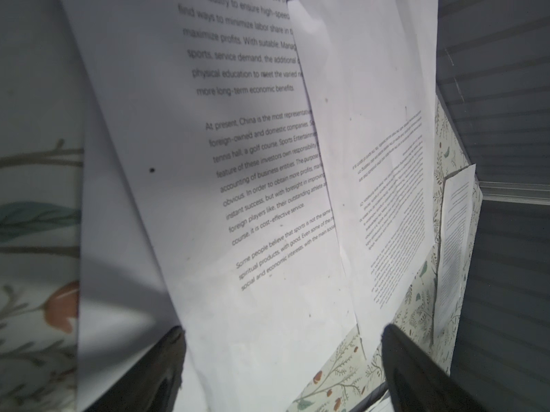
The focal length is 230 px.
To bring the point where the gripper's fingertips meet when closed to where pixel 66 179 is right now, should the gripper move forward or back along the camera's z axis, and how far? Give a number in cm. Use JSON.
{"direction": "back", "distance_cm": 1.8}

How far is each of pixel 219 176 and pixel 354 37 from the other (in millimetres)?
138

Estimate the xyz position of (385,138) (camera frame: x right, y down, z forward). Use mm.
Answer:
(101, -57, 207)

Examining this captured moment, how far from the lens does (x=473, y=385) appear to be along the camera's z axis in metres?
0.58

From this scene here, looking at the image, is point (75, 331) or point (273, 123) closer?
point (75, 331)

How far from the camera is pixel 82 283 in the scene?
8.2cm

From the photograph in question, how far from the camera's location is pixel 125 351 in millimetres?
93

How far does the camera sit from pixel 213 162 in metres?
0.11

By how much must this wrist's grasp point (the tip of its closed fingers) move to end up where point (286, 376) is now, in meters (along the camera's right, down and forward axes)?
(0.005, 0.057, 0.063)

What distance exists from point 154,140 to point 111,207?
27 millimetres

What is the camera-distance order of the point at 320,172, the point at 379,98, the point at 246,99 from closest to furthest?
1. the point at 246,99
2. the point at 320,172
3. the point at 379,98

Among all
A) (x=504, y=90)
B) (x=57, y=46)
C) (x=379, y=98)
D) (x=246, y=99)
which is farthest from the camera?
(x=504, y=90)

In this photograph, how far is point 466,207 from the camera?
465mm

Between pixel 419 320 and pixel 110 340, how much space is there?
1.333 ft

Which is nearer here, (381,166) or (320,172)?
(320,172)

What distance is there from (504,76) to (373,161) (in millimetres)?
259

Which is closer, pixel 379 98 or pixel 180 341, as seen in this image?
pixel 180 341

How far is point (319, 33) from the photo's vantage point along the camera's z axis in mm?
138

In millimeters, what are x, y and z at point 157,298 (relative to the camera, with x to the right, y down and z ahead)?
(-48, 36, 98)

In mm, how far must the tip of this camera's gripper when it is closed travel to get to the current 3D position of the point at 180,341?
40

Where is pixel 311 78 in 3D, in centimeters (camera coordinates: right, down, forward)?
(2.2, -7.2, 13.9)

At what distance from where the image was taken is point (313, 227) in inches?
6.17

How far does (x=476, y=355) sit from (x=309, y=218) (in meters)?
0.76

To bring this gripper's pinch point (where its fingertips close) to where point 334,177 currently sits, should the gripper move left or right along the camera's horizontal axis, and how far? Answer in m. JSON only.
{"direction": "right", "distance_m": 0.040}

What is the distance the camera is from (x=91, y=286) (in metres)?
0.08

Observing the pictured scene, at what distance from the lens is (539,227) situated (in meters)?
0.55

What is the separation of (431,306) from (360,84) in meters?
0.39
